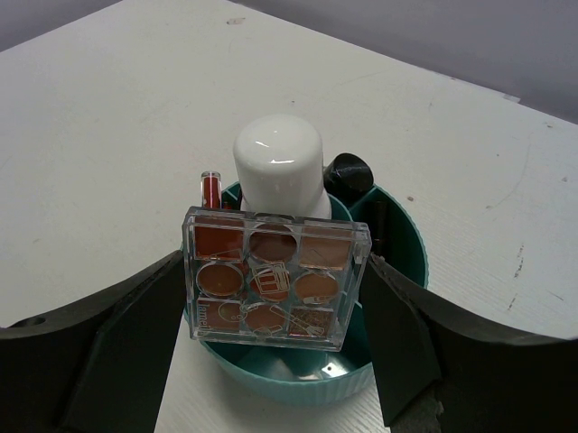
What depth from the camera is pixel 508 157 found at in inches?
14.99

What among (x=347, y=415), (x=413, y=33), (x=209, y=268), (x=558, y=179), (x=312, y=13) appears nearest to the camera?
(x=209, y=268)

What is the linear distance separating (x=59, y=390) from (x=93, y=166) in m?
0.406

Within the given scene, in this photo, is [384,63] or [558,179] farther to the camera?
[384,63]

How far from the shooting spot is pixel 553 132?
0.401 m

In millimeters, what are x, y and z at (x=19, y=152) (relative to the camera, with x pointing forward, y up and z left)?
(437, 87, 338)

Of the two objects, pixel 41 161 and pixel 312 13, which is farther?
pixel 312 13

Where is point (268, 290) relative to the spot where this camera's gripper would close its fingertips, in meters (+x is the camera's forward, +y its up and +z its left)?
(-0.005, -0.011, 0.002)

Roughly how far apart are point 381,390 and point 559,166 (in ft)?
1.235

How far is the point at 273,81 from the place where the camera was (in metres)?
0.495

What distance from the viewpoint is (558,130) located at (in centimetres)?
40.2

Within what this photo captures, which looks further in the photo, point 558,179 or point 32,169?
point 32,169

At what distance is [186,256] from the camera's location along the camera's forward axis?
13.8cm

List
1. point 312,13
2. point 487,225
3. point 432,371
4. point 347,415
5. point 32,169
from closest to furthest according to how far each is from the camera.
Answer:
point 432,371, point 347,415, point 487,225, point 32,169, point 312,13

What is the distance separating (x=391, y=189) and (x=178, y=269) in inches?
10.86

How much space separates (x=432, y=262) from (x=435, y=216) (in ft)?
0.173

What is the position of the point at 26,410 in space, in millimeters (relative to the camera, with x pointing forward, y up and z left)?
(61, -33, 46)

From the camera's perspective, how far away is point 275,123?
140 millimetres

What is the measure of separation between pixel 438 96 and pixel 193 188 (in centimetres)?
32.7

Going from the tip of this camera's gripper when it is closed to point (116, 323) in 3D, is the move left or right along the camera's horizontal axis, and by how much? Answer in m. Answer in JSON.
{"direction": "left", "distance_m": 0.036}

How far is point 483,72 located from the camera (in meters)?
0.470

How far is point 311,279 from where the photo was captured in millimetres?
142

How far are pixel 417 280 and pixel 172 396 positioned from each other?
0.627 ft

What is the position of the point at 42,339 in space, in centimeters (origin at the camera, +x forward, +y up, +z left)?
(6.1, -2.1, 4.3)

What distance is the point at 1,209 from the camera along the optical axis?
0.379m

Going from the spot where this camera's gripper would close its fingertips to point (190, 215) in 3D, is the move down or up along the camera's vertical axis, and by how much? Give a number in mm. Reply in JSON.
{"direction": "up", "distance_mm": 19}

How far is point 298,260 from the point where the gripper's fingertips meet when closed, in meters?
0.015
